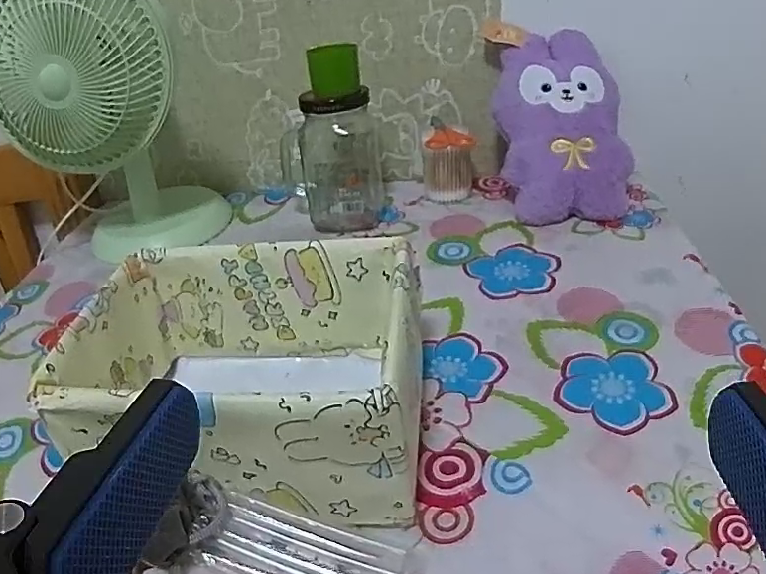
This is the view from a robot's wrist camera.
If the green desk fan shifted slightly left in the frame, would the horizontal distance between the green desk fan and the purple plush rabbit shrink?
No.
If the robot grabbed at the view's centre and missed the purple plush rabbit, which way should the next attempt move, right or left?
Right.
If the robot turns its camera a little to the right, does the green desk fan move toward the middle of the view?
No.
